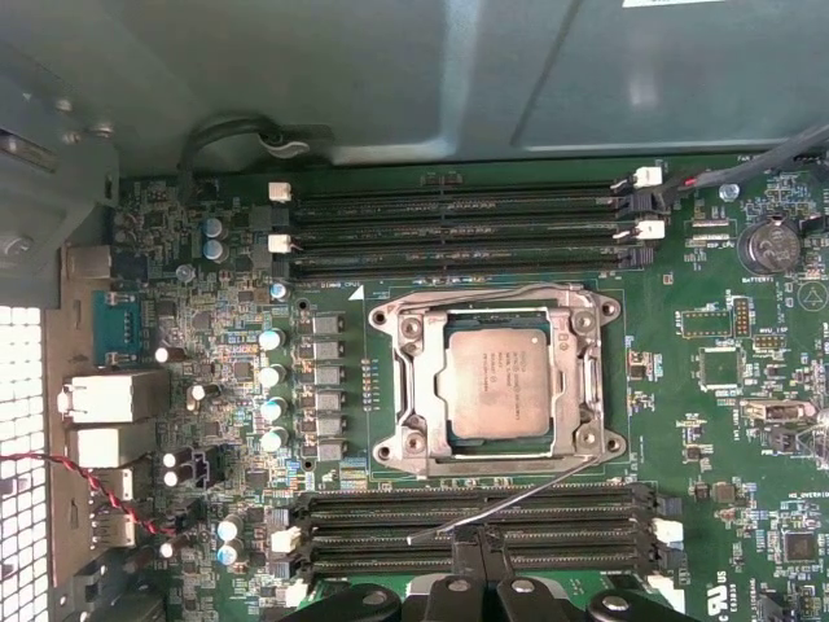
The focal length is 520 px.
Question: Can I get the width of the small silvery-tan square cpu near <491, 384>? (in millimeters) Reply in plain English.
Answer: Edge to edge, the small silvery-tan square cpu near <491, 384> spans 44 mm.

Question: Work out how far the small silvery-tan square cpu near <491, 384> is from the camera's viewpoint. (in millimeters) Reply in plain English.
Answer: The small silvery-tan square cpu near <491, 384> appears at a camera distance of 203 mm.

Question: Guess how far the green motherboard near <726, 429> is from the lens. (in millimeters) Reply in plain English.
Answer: The depth of the green motherboard near <726, 429> is 209 mm.

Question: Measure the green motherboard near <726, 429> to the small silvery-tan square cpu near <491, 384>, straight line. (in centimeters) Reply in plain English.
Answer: The vector from the green motherboard near <726, 429> to the small silvery-tan square cpu near <491, 384> has a length of 10 cm.

